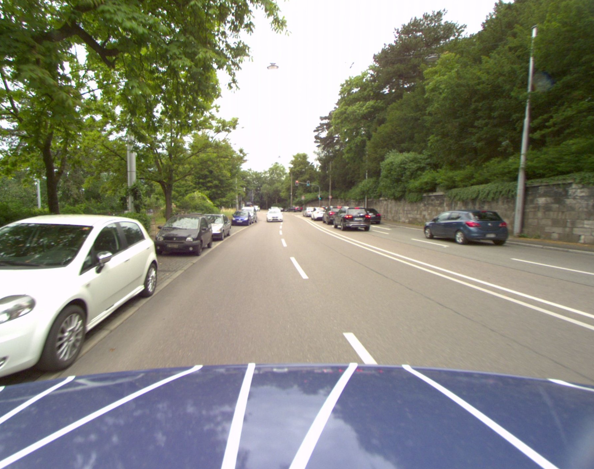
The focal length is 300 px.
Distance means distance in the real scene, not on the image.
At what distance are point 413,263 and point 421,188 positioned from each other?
626 inches

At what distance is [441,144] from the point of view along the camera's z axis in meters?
24.0

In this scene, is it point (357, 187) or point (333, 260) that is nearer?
point (333, 260)

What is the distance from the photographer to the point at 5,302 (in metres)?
2.38

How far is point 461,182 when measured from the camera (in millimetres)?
19502

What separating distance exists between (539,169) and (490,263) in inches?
292

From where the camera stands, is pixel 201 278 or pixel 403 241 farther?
pixel 403 241

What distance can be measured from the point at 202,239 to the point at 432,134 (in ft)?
77.6

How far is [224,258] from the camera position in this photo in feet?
34.5

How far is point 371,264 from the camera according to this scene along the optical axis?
365 inches

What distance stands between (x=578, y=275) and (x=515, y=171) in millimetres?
8922

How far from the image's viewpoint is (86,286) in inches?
124

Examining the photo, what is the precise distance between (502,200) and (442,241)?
14.2ft

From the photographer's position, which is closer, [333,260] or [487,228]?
[333,260]

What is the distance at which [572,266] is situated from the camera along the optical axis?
31.9ft

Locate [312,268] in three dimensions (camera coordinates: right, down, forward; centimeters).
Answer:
(33, 92, 868)

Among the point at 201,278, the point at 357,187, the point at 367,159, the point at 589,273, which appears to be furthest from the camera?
the point at 357,187

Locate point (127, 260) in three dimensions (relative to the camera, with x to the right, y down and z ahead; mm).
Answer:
(-2593, 401, 4262)

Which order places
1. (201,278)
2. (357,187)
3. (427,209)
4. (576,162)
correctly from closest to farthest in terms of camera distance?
(201,278) < (576,162) < (427,209) < (357,187)

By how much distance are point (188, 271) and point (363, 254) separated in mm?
6321

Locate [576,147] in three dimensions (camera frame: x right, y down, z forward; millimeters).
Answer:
(10048, -3243, 12569)

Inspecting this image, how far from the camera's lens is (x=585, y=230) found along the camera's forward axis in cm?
1284

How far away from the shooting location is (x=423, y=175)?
84.7 feet
